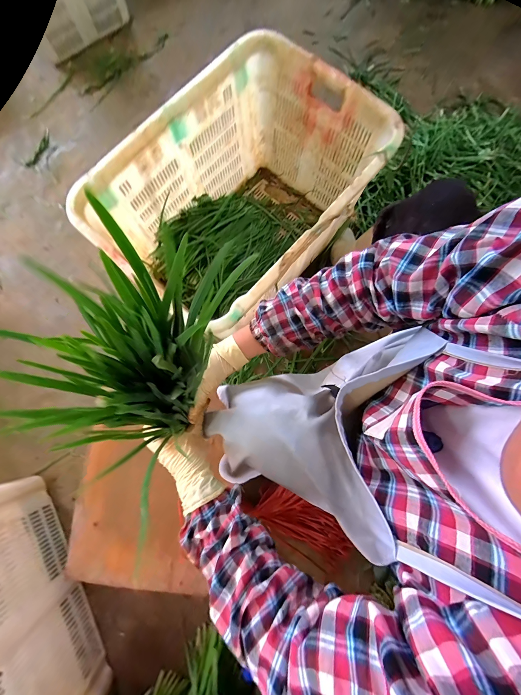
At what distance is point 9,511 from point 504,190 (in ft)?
5.159

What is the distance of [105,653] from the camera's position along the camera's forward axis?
67.1cm

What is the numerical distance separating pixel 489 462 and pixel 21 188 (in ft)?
4.519

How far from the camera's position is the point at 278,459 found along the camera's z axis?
0.369m

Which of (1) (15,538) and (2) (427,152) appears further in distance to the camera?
(2) (427,152)

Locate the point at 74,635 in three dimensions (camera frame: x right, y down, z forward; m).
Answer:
(-0.453, 0.703, 0.646)

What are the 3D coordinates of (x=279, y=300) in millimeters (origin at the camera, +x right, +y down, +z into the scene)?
(27, -68, 381)

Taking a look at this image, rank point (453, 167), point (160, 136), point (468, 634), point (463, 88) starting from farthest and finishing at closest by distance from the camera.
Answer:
point (463, 88), point (453, 167), point (160, 136), point (468, 634)

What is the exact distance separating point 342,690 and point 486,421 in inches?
8.76

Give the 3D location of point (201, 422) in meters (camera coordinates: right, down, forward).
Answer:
(-0.097, 0.123, 0.433)

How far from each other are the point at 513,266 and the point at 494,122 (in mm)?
1060

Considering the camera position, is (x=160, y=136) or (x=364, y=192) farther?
(x=364, y=192)

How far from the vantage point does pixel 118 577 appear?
20.64 inches

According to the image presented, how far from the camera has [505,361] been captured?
198mm

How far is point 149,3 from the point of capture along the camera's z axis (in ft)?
3.298

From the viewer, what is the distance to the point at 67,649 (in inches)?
23.84

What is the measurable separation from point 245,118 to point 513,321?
0.878 m

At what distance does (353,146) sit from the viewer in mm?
684

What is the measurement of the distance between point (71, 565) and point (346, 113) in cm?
114.0

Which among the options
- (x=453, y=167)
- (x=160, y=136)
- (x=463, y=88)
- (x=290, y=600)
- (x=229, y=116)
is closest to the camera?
(x=290, y=600)

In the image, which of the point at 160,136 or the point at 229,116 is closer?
the point at 160,136

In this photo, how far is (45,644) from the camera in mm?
572

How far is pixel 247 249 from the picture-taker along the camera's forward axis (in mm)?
846
